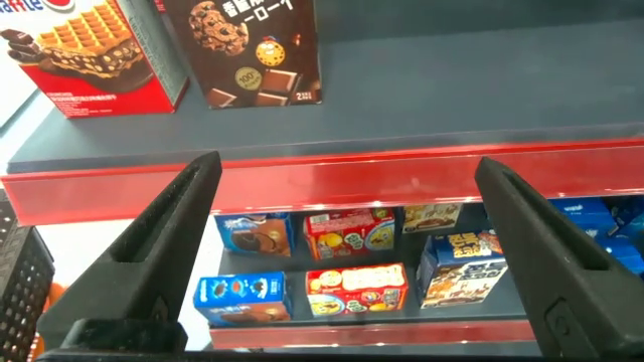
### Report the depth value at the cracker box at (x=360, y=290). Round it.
0.46 meters

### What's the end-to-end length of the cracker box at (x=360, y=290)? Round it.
0.14 meters

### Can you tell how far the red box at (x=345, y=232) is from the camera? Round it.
0.53 meters

